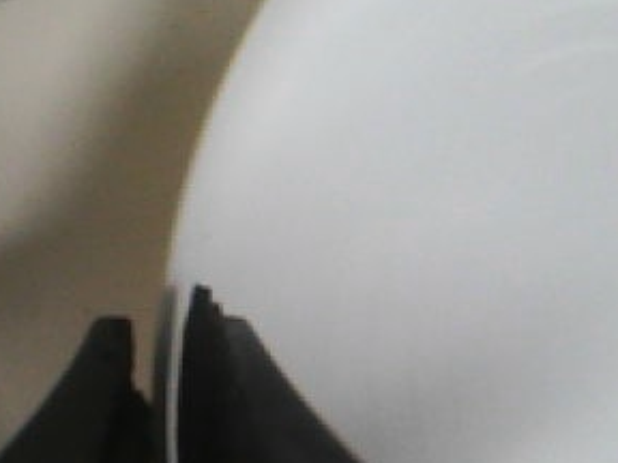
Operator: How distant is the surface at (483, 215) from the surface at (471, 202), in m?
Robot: 0.003 meters
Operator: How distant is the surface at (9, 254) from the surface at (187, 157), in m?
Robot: 0.031 meters
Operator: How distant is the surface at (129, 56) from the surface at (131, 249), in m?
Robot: 0.029 meters
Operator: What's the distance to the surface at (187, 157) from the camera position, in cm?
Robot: 16.0 centimeters.
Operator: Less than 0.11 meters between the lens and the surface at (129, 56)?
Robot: Nope.
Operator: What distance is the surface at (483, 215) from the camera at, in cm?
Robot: About 17.9 centimeters.
